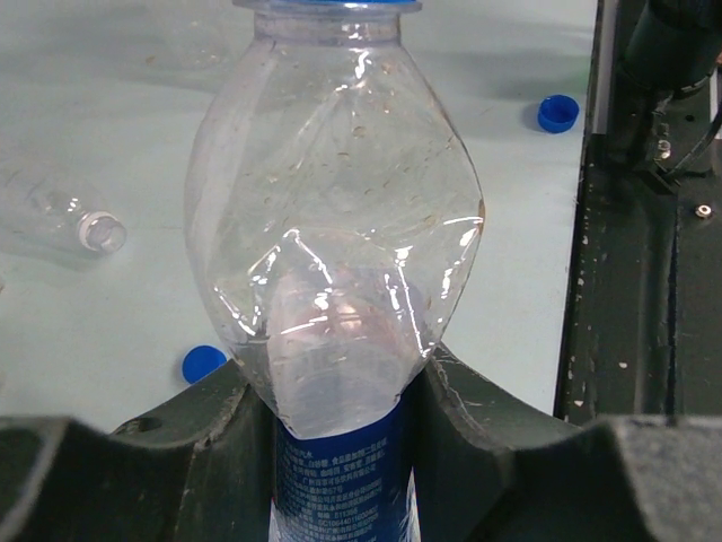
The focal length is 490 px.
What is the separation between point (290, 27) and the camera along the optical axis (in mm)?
81

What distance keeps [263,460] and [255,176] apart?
49mm

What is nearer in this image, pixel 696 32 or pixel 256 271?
pixel 256 271

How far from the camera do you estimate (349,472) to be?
0.10m

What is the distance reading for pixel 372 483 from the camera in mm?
102

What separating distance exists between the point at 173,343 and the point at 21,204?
6.36 inches

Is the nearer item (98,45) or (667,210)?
(667,210)

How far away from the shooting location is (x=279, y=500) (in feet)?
0.31

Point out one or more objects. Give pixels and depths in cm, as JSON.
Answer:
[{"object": "bottle", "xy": [332, 226], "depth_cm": 9.0}]

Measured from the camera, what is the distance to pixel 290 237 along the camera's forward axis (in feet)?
0.28

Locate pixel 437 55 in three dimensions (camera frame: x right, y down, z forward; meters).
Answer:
(0.070, -0.199, 0.450)

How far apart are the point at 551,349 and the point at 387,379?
0.26 metres

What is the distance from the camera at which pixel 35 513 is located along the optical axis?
0.100 ft

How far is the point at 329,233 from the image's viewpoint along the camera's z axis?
0.293ft

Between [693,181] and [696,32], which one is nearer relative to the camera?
[696,32]

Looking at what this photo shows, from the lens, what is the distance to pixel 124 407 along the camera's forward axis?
345mm

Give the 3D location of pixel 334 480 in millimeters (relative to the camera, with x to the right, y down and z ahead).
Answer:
(-5, 42, 97)

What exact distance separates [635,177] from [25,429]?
1.339 ft
